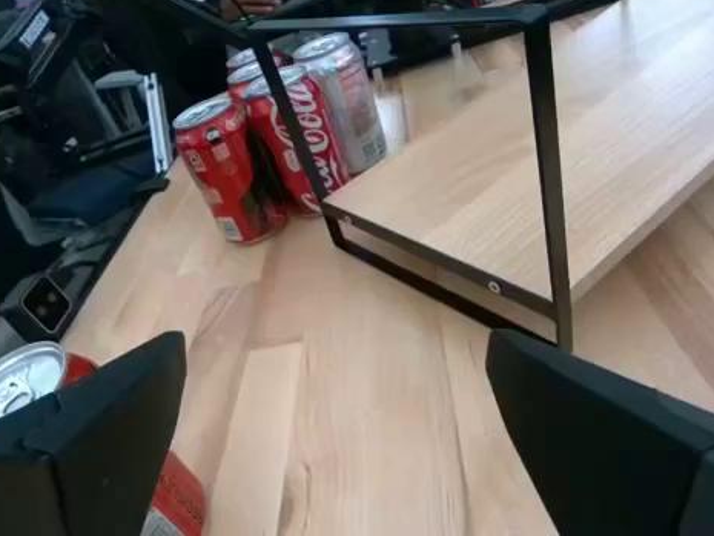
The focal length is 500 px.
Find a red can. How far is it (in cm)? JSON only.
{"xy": [307, 99], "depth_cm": 41.1}
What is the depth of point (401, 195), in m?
0.36
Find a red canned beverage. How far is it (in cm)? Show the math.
Pixel: (209, 123)
Edge pixels: (199, 103), (257, 240)
Span in pixels = √((257 − 199)² + (240 − 103)²) = 149 px
True span ≈ 12.9 cm
Depth = focal length × true span / span in pixels = 500 × 12.9 / 149 = 43.3 cm
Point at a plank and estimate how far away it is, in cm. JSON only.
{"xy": [673, 105], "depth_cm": 33.0}
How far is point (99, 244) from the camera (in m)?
0.59
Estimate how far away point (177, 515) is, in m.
0.24
